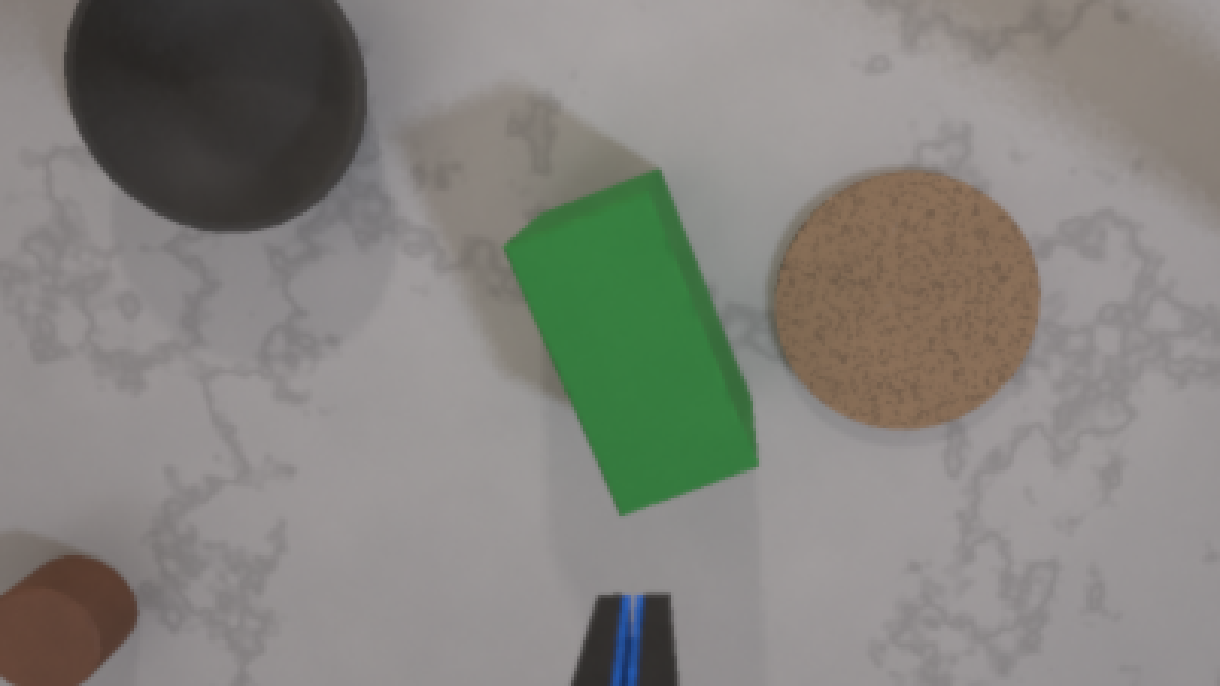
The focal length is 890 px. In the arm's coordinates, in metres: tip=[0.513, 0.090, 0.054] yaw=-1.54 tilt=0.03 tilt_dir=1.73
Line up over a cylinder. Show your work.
Cylinder: pixel (59, 623)
Spot straight below the gripper: (668, 403)
Gap right in the image ~ -0.214 m
Gap up in the image ~ -0.092 m
Image right, in the arm's axes = (cos(yaw), sin(yaw)) = (cos(-1.54), sin(-1.54)) = (0.031, -1.000)
Image up, in the arm's axes = (-sin(yaw), cos(yaw)) = (1.000, 0.031)
Move = gap right * image right + gap up * image up = -0.214 * (0.031, -1.000) + (-0.092) * (1.000, 0.031) = (-0.099, 0.211) m
Target = tip + move = (0.513, 0.090) + (-0.099, 0.211) = (0.414, 0.301) m
Distance to move = sqrt((-0.099)**2 + 0.211**2) = 0.233 m
Lined up already (within 0.02 m)? 0.233 >= 0.02, so no
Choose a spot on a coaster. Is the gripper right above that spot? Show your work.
Coaster: pixel (905, 302)
Spot straight below the gripper: (668, 403)
Gap right in the image ~ 0.081 m
Gap up in the image ~ 0.016 m
Image right, in the arm's axes = (cos(yaw), sin(yaw)) = (cos(-1.54), sin(-1.54)) = (0.031, -1.000)
Image up, in the arm's axes = (-sin(yaw), cos(yaw)) = (1.000, 0.031)
Move = gap right * image right + gap up * image up = 0.081 * (0.031, -1.000) + 0.016 * (1.000, 0.031) = (0.019, -0.081) m
Target = tip + move = (0.513, 0.090) + (0.019, -0.081) = (0.532, 0.009) m
Distance to move = sqrt(0.019**2 + (-0.081)**2) = 0.083 m
Lined up (within 0.02 m)? 0.083 >= 0.02, so no
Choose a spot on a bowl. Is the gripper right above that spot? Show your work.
Bowl: pixel (216, 80)
Spot straight below the gripper: (668, 403)
Gap right in the image ~ -0.150 m
Gap up in the image ~ 0.093 m
Image right, in the arm's axes = (cos(yaw), sin(yaw)) = (cos(-1.54), sin(-1.54)) = (0.031, -1.000)
Image up, in the arm's axes = (-sin(yaw), cos(yaw)) = (1.000, 0.031)
Move = gap right * image right + gap up * image up = -0.150 * (0.031, -1.000) + 0.093 * (1.000, 0.031) = (0.088, 0.153) m
Target = tip + move = (0.513, 0.090) + (0.088, 0.153) = (0.601, 0.243) m
Distance to move = sqrt(0.088**2 + 0.153**2) = 0.177 m
Lined up (within 0.02 m)? 0.177 >= 0.02, so no
